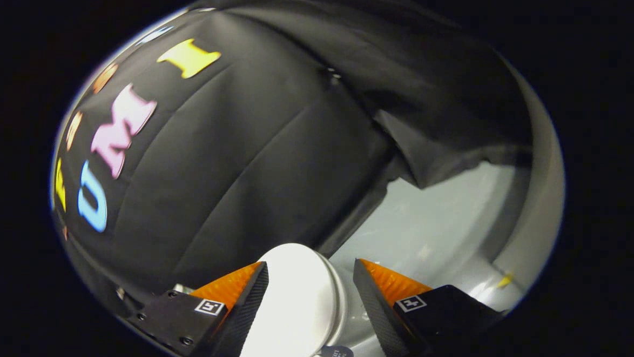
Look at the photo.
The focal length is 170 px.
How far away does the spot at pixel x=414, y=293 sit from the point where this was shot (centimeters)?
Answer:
6.8 cm.
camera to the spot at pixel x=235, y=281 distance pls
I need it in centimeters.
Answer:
9.0 cm.
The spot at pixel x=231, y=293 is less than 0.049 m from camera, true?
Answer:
No.
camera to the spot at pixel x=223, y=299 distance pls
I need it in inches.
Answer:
2.6 in.
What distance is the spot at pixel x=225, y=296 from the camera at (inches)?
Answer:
2.7 in.
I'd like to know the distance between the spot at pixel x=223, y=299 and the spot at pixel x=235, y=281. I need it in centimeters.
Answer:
2.5 cm.
